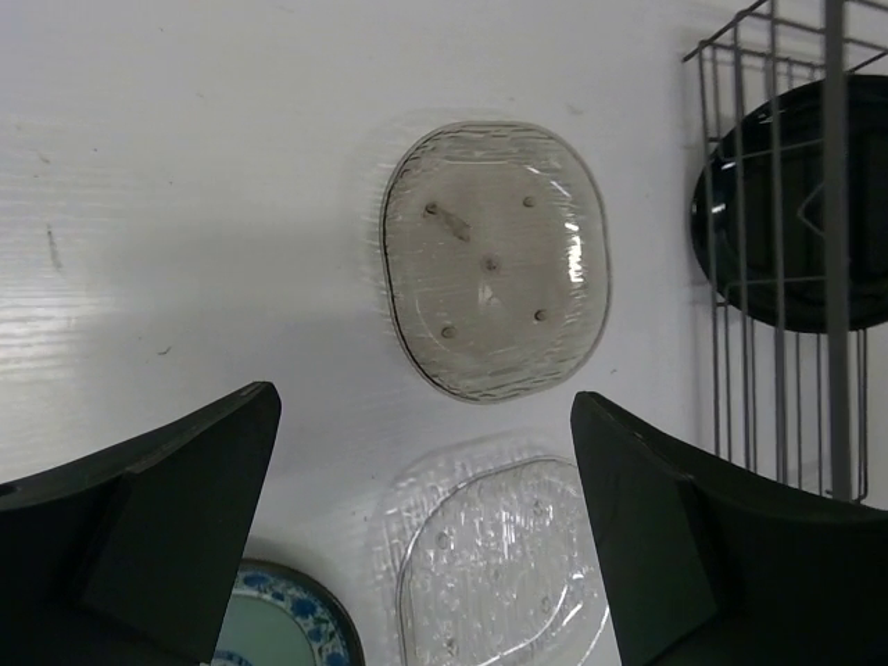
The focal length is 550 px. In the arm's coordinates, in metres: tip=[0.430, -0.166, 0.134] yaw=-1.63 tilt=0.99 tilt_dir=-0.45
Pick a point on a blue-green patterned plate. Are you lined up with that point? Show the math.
Blue-green patterned plate: at (285, 620)
Going straight down, the gripper lands at: (302, 372)
Offset right in the image ≈ -0.008 m
Offset up in the image ≈ -0.115 m
Image right, in the arm's axes = (cos(yaw), sin(yaw)) = (cos(-1.63), sin(-1.63)) = (-0.059, -0.998)
Image up, in the arm's axes = (-sin(yaw), cos(yaw)) = (0.998, -0.059)
Move = offset right * image right + offset up * image up = -0.008 * (-0.059, -0.998) + (-0.115) * (0.998, -0.059) = (-0.114, 0.015) m
Target = tip + move = (0.430, -0.166) + (-0.114, 0.015) = (0.316, -0.151) m
Length of the move = sqrt((-0.114)^2 + 0.015^2) = 0.115 m
Lined up (within 0.02 m)? 0.115 >= 0.02, so no
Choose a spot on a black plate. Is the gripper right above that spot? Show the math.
Black plate: at (799, 107)
Going straight down, the gripper lands at: (302, 372)
Offset right in the image ≈ 0.278 m
Offset up in the image ≈ 0.157 m
Image right, in the arm's axes = (cos(yaw), sin(yaw)) = (cos(-1.63), sin(-1.63)) = (-0.059, -0.998)
Image up, in the arm's axes = (-sin(yaw), cos(yaw)) = (0.998, -0.059)
Move = offset right * image right + offset up * image up = 0.278 * (-0.059, -0.998) + 0.157 * (0.998, -0.059) = (0.140, -0.287) m
Target = tip + move = (0.430, -0.166) + (0.140, -0.287) = (0.570, -0.453) m
Length of the move = sqrt(0.140^2 + (-0.287)^2) = 0.319 m
Lined up (within 0.02 m)? 0.319 >= 0.02, so no
